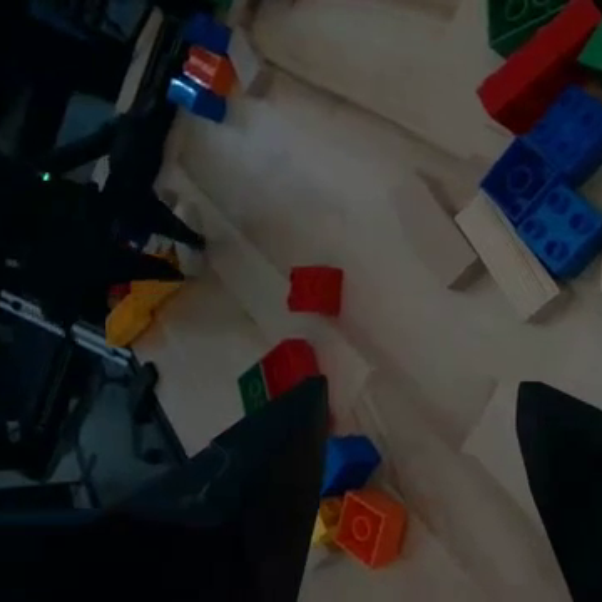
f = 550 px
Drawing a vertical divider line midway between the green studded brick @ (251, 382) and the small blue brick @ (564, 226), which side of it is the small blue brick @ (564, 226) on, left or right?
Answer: Right
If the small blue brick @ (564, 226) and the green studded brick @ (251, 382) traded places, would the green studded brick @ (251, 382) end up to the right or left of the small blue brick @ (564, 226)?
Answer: Right
